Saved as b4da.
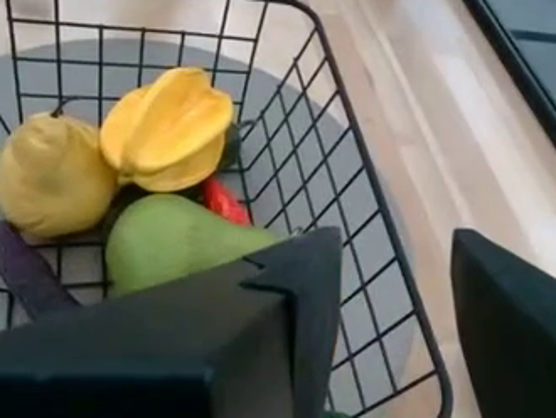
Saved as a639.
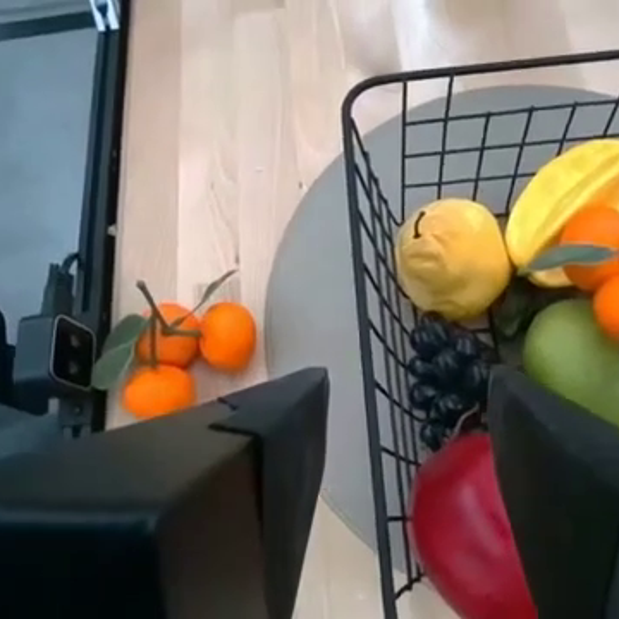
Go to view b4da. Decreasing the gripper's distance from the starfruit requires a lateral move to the left.
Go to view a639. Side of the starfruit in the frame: right.
